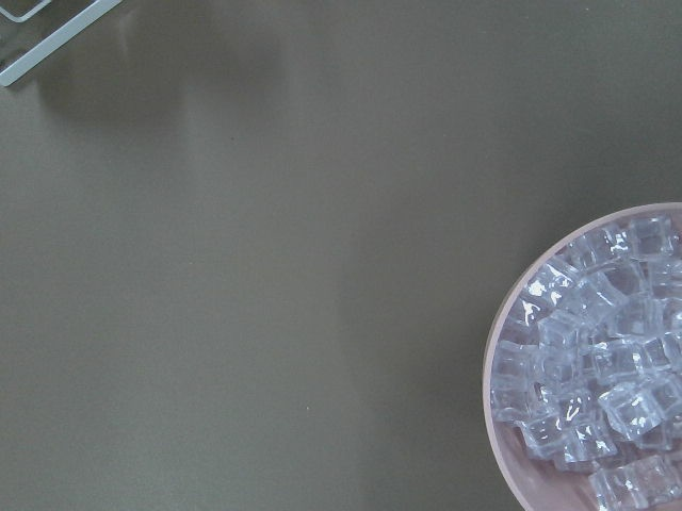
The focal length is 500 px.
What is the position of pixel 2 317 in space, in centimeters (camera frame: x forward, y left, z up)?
(37.8, 26.0, -4.6)

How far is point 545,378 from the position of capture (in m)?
0.294

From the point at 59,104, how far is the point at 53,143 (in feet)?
0.098

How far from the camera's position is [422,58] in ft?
1.185

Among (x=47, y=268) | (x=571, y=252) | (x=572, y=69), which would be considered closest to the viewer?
(x=571, y=252)

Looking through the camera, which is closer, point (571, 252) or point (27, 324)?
point (571, 252)

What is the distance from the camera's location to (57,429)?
0.374 meters

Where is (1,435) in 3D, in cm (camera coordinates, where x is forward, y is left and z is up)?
(37.6, 26.0, -13.6)

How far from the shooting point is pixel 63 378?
0.374 meters

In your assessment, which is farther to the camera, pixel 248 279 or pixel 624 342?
pixel 248 279

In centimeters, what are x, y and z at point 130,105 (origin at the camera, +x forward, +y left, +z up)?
(37.5, 16.0, 11.5)

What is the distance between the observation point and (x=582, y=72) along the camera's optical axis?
35.4 centimetres

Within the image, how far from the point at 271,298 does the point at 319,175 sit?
0.320 ft

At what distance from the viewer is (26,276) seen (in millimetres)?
378

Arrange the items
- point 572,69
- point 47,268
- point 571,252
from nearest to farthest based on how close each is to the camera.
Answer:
point 571,252 < point 572,69 < point 47,268

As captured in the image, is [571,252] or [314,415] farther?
[314,415]

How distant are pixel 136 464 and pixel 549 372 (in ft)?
0.980

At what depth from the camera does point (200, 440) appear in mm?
367

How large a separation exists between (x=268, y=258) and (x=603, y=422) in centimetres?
24.3

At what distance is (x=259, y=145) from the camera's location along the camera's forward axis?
36.8 cm

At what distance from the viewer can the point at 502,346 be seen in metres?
0.288

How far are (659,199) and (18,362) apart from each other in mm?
487

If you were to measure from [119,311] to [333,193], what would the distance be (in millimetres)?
183
